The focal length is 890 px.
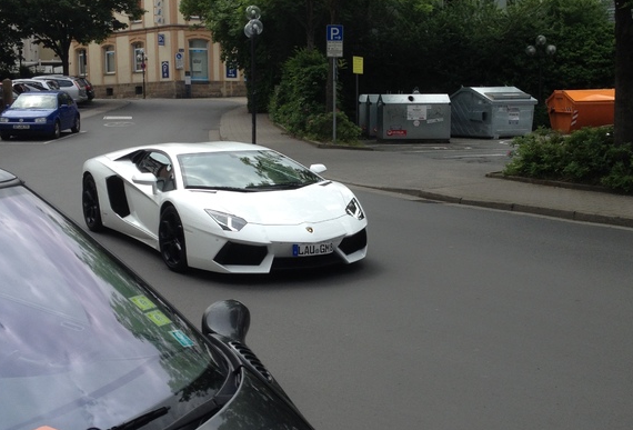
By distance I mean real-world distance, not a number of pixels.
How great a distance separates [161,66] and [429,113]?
138ft

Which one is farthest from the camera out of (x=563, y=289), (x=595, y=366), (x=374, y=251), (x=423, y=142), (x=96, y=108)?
(x=96, y=108)

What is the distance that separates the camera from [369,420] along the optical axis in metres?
4.92

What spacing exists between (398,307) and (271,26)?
29.4 m

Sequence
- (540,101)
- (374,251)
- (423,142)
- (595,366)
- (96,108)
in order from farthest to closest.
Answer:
1. (96,108)
2. (540,101)
3. (423,142)
4. (374,251)
5. (595,366)

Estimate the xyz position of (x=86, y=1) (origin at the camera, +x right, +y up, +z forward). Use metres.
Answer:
(-12.88, 11.92, 49.36)

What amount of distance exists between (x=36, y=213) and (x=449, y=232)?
29.7 ft

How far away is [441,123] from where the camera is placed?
28.3 metres

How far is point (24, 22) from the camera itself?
48.7m

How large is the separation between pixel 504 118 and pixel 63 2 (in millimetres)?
26821

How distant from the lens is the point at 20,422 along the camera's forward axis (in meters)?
2.13

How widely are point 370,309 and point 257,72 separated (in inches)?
1319

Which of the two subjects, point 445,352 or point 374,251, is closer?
point 445,352

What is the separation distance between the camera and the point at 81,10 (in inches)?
1923

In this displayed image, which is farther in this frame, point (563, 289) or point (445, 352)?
point (563, 289)

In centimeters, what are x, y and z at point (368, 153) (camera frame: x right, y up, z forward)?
(138, 163, 2377)

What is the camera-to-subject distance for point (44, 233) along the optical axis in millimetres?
2770

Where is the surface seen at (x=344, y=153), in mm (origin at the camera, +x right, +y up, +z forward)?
(754, 1627, 23647)

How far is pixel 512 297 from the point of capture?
7.85 meters

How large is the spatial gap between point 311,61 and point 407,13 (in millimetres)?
8526

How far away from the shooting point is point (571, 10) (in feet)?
122

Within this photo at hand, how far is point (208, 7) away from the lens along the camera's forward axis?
3900cm

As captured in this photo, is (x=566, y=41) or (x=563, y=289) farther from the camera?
(x=566, y=41)
